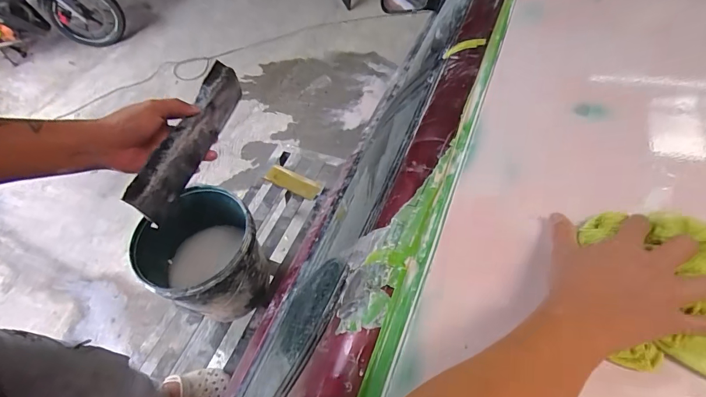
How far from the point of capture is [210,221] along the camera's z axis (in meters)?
1.09

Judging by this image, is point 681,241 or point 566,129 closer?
point 681,241

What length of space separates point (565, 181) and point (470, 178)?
0.359 ft

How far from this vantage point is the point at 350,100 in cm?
247.8

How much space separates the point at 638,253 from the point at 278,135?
2.22m

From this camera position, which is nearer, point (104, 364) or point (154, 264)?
point (104, 364)

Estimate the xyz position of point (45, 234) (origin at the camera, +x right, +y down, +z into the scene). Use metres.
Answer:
(-1.744, 0.207, 2.215)

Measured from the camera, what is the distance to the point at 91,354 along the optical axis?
24.45 inches

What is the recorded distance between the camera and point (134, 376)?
28.72 inches

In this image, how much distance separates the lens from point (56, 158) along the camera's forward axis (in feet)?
1.38

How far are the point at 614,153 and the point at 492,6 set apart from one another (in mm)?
420

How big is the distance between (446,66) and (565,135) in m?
0.24

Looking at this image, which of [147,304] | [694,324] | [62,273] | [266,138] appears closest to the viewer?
[694,324]

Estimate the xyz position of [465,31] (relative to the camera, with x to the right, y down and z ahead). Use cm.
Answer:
(21.5, -32.0, 74.6)

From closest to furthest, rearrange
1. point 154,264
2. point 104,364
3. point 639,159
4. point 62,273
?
point 639,159 → point 104,364 → point 154,264 → point 62,273

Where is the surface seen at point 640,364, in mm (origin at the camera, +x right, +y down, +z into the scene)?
(248, 144, 337)

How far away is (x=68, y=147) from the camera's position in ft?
1.39

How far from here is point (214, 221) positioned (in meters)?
1.09

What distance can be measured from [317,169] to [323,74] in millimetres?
1174

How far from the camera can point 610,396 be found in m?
0.33

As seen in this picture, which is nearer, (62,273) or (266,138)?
(62,273)

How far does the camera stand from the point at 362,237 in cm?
51.3

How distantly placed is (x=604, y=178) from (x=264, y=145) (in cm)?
202.8
